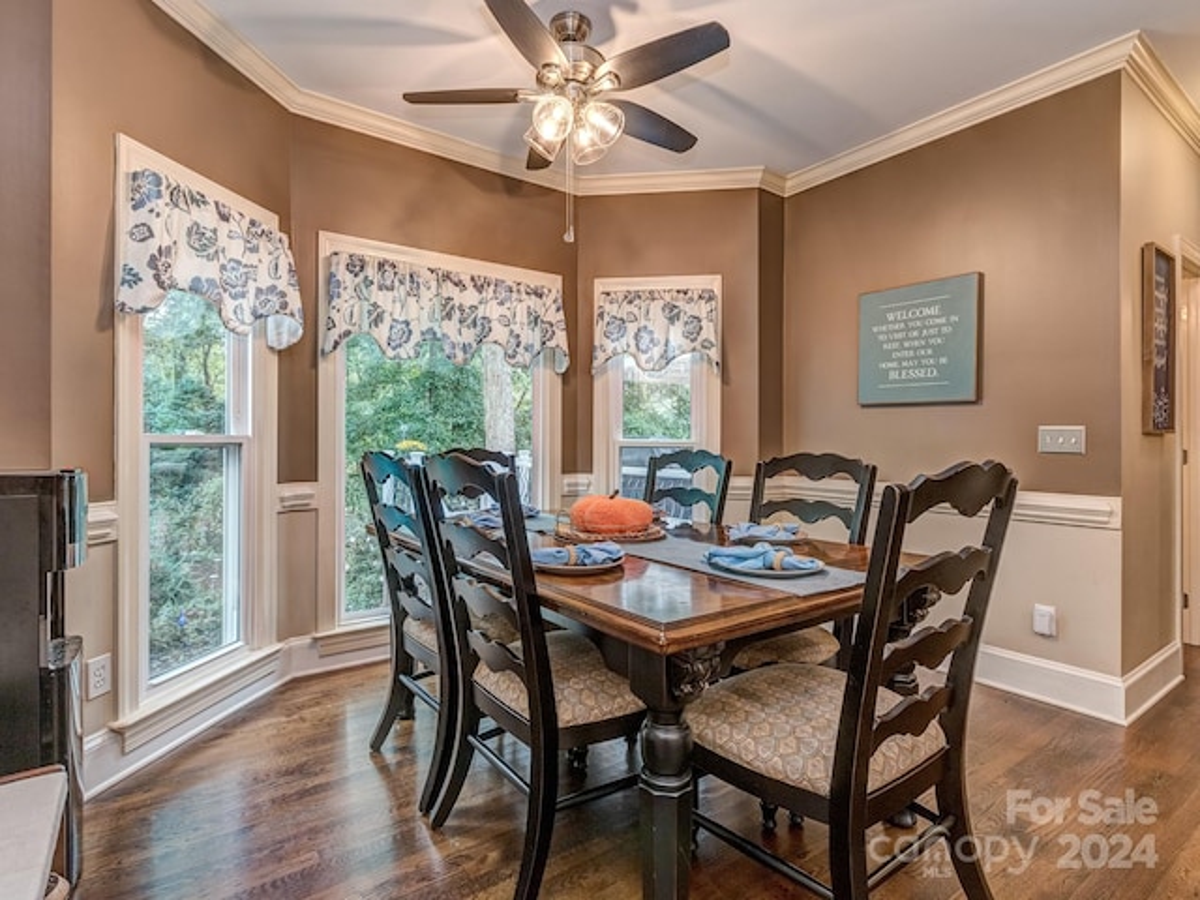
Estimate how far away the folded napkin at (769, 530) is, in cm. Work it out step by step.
Endpoints: (729, 531), (800, 532)
True span ≈ 23.3 cm
Span in pixels = √((800 − 729)² + (532 − 531)²) = 71 px
Focal length ≈ 650 px
Depth = focal length × true span / span in pixels = 650 × 23.3 / 71 = 213.3 cm
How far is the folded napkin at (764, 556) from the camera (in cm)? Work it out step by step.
Endpoints: (705, 560), (822, 563)
True span ≈ 29.1 cm
Span in pixels = √((822 − 705)² + (563 − 560)²) = 117 px
Depth = focal length × true span / span in pixels = 650 × 29.1 / 117 = 161.7 cm
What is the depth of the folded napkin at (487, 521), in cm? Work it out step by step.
Endpoints: (467, 518), (502, 520)
True span ≈ 12.0 cm
Span in pixels = √((502 − 467)² + (520 − 518)²) = 35 px
Depth = focal length × true span / span in pixels = 650 × 12.0 / 35 = 222.9 cm
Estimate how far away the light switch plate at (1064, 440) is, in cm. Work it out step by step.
Endpoints: (1037, 439), (1086, 440)
True span ≈ 20.2 cm
Span in pixels = √((1086 − 1037)² + (440 − 439)²) = 49 px
Depth = focal length × true span / span in pixels = 650 × 20.2 / 49 = 268.0 cm
